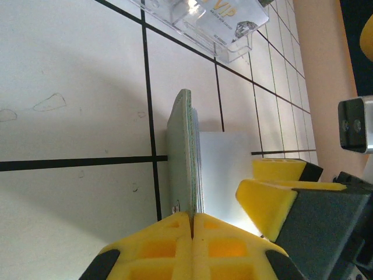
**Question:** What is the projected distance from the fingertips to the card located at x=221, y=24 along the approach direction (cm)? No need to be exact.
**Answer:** Around 18 centimeters forward.

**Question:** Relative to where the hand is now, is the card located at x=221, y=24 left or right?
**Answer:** Hmm, right.

